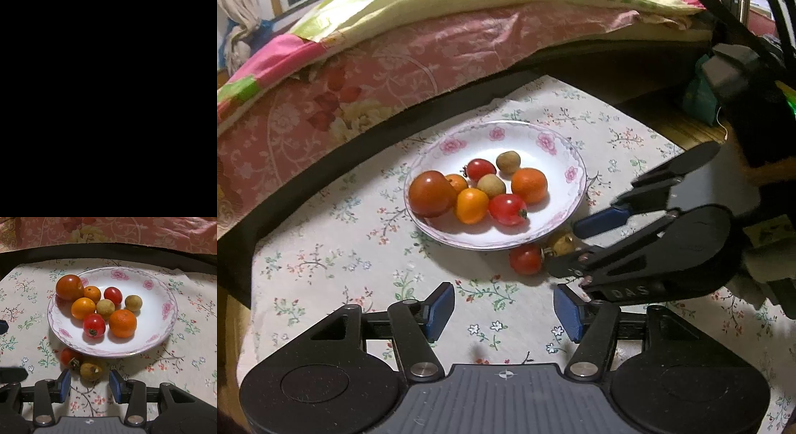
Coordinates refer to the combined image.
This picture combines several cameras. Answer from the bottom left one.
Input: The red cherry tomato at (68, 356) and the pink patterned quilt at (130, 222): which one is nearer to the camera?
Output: Looks like the red cherry tomato.
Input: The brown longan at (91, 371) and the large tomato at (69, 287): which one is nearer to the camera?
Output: Looks like the brown longan.
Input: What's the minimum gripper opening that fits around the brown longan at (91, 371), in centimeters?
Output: Approximately 2.5 cm.
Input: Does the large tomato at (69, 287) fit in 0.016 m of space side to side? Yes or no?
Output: No.
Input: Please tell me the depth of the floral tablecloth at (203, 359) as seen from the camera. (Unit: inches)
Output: Approximately 6.6 in.
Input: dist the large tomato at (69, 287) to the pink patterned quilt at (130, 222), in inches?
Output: Roughly 8.1 in in a straight line.
